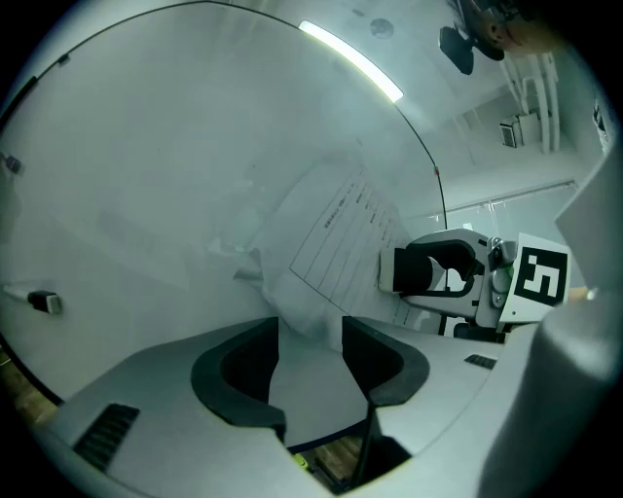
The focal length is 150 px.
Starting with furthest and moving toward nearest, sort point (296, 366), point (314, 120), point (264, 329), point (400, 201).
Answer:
point (400, 201) > point (314, 120) > point (296, 366) > point (264, 329)

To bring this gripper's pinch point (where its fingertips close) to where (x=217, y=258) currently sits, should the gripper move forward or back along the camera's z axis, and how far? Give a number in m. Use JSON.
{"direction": "back", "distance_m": 0.020}

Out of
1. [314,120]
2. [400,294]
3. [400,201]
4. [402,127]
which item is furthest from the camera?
[402,127]

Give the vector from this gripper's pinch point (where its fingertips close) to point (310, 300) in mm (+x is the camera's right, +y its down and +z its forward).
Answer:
(-9, -9, 12)

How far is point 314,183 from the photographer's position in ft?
0.441

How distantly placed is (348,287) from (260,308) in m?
0.087

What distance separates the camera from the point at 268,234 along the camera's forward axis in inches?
4.28

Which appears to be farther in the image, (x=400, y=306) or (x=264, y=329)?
(x=400, y=306)

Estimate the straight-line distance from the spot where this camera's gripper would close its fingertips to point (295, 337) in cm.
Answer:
3.1

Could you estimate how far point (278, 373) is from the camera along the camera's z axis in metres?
0.102

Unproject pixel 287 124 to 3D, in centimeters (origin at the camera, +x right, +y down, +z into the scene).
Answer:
(-2.5, -13.0, 12.5)

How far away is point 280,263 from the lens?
0.368 feet

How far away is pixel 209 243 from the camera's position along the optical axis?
0.288ft

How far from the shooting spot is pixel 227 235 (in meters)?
0.094

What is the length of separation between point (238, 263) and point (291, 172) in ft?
0.293

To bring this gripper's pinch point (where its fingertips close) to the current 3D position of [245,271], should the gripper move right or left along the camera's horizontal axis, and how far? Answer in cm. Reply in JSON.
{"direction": "left", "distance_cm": 5.5}

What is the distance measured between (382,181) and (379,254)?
0.116 meters

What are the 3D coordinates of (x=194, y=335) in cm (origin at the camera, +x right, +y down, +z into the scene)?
(-8.0, 6.0, 7.6)

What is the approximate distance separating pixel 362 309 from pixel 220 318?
0.140 m

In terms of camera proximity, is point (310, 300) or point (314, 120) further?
point (314, 120)

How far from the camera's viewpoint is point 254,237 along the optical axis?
103mm

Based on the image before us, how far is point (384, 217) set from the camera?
19.0cm

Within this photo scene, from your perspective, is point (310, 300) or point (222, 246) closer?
point (222, 246)

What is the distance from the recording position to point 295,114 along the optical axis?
13.2 centimetres

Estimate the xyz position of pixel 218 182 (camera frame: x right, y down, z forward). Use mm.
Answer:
(-68, -48, 92)

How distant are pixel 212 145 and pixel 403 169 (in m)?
0.343

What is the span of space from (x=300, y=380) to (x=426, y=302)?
6.60 inches
